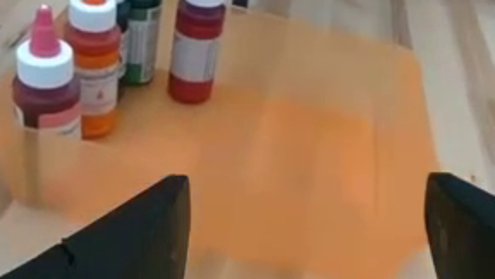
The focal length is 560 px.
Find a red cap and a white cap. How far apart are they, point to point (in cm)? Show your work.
Red cap: at (42, 37), depth: about 27.0 cm
White cap: at (45, 73), depth: about 27.3 cm
Gap in the image plane: about 1.7 cm
Depth gap = 27.3 - 27.0 = 0.3 cm
Total distance = sqrt(gap in the image plane^2 + depth gap^2) = sqrt(1.7^2 + 0.3^2) = 1.7 cm
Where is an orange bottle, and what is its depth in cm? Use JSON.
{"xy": [91, 33], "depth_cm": 32.7}
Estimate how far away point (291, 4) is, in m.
0.604
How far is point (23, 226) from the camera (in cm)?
31.0
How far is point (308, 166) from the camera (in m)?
0.398
